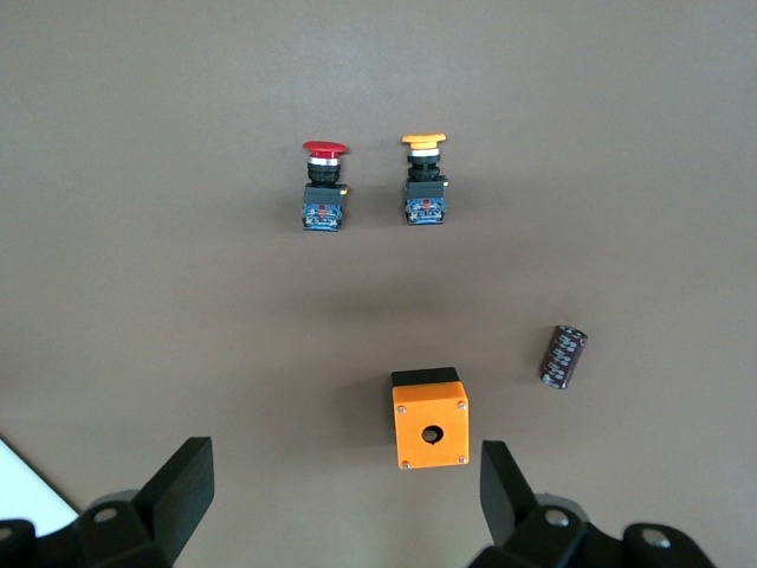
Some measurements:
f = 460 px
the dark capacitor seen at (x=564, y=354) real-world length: 6.6 centimeters
